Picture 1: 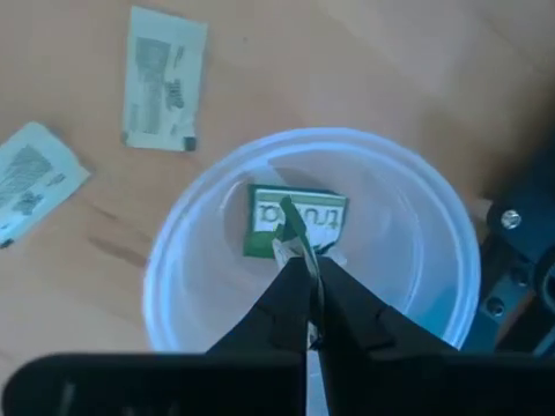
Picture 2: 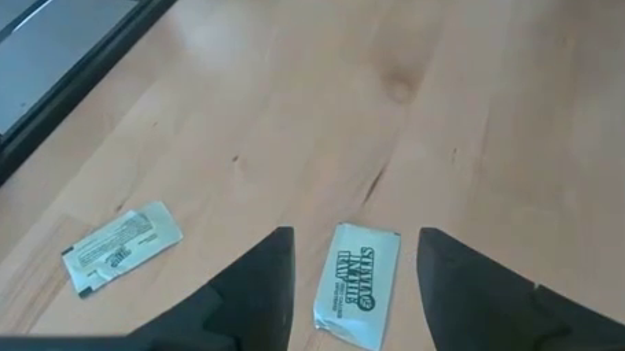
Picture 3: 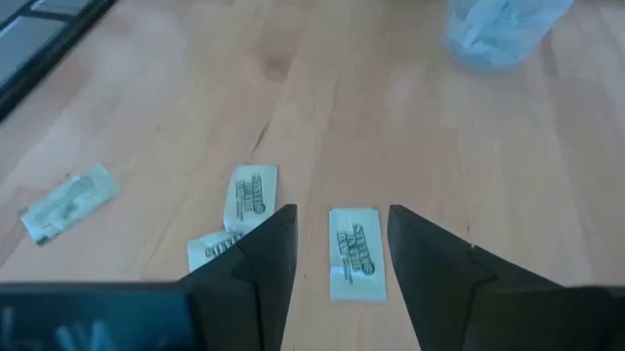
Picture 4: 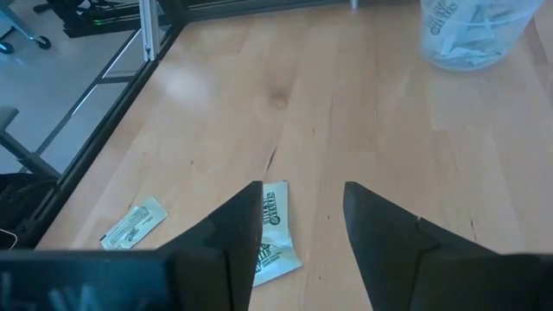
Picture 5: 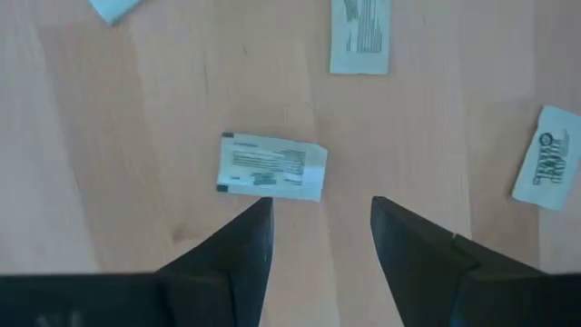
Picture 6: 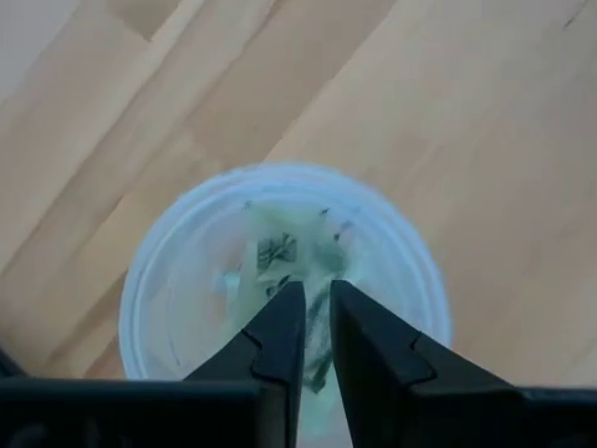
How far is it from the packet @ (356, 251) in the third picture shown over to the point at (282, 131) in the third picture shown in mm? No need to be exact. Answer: 115 millimeters
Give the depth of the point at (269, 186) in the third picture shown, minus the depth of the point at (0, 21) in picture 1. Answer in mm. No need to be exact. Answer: 71 millimeters
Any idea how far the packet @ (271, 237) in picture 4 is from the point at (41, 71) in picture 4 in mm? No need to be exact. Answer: 3278 millimeters
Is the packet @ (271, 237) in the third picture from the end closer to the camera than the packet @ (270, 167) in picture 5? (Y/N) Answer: N
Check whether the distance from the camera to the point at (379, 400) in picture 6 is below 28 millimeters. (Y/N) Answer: N
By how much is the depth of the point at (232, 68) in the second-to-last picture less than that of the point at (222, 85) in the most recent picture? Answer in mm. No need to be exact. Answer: 51 millimeters
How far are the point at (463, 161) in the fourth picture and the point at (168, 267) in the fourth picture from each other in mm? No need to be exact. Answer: 255 millimeters
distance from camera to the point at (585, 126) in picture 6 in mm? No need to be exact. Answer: 213 millimeters
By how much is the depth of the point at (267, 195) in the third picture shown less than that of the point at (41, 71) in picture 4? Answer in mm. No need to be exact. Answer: 2331 millimeters
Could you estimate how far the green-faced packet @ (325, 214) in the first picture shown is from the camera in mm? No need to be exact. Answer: 193 millimeters
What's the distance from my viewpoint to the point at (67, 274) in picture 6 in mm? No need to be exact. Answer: 214 millimeters
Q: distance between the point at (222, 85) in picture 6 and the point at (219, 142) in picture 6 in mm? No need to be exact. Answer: 31 millimeters
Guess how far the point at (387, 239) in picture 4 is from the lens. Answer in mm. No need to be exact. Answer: 74 millimeters
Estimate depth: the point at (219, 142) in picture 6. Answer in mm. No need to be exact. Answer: 216 millimeters
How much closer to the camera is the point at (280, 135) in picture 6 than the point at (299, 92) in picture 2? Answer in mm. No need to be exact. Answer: 96 millimeters
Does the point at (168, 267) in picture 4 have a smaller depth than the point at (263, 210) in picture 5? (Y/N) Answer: Y
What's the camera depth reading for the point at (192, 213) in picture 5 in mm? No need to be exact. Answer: 176 millimeters
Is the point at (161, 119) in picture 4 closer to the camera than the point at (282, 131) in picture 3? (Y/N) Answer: N
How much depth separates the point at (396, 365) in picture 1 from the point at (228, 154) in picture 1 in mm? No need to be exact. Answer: 137 millimeters
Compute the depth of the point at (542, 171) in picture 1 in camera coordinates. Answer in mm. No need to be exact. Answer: 185 millimeters
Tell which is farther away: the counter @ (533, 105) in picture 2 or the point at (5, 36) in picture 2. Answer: The point at (5, 36) in picture 2
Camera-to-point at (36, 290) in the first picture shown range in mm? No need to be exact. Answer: 195 millimeters
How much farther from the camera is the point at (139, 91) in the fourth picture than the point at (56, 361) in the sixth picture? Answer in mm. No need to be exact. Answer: 210 millimeters
